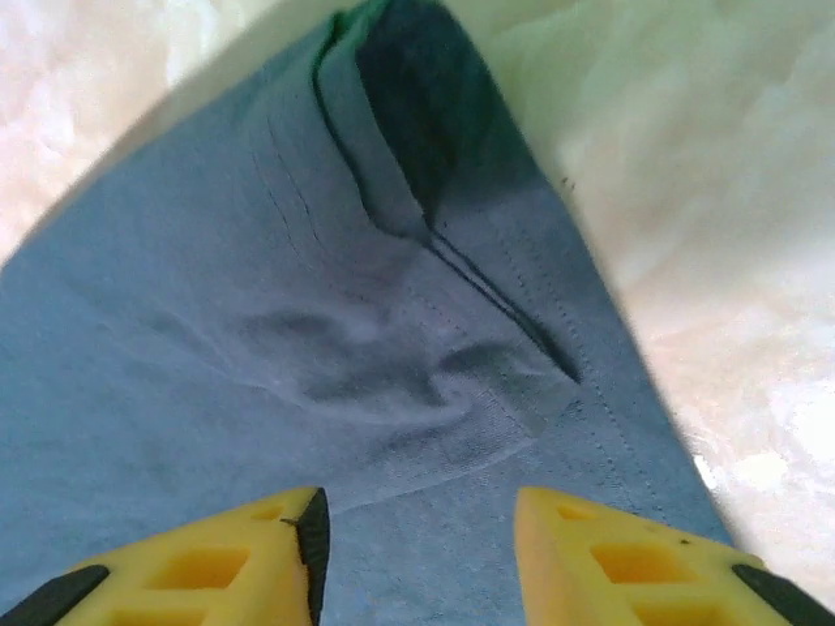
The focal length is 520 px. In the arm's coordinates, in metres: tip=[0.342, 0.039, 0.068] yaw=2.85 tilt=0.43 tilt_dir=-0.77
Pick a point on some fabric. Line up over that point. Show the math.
Fabric: pixel (412, 361)
Where the gripper would land: (494, 398)
Gap right in the image ≈ -0.025 m
Gap up in the image ≈ 0.007 m
Image right, in the arm's axes = (cos(yaw), sin(yaw)) = (cos(2.85), sin(2.85)) = (-0.958, 0.287)
Image up, in the arm's axes = (-sin(yaw), cos(yaw)) = (-0.287, -0.958)
Move = gap right × image right + gap up × image up = -0.025 × (-0.958, 0.287) + 0.007 × (-0.287, -0.958) = (0.022, -0.014) m
New position = tip + move = (0.342, 0.039) + (0.022, -0.014) = (0.364, 0.025) m
Length of the move = √(0.022² + (-0.014)²) = 0.026 m
Lined up to begin with (within 0.02 m)? 0.026 ≥ 0.02, so no
